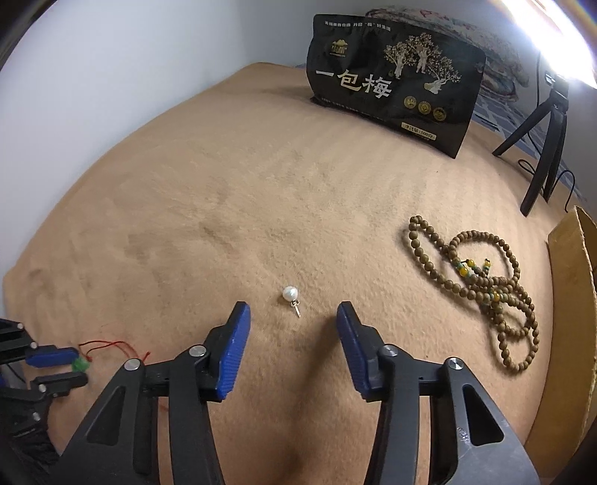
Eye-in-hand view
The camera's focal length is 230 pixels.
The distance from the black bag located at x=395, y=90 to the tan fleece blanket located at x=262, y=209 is 22.6 cm.
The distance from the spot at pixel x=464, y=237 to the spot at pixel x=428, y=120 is 15.9 cm.
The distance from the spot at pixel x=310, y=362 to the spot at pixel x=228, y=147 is 22.7 cm.
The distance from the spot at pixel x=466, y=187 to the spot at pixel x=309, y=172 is 17.1 cm.
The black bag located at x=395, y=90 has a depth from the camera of 21.3 cm.
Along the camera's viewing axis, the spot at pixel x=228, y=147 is 23.3 cm out.
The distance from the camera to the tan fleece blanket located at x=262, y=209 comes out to 17.7 cm.
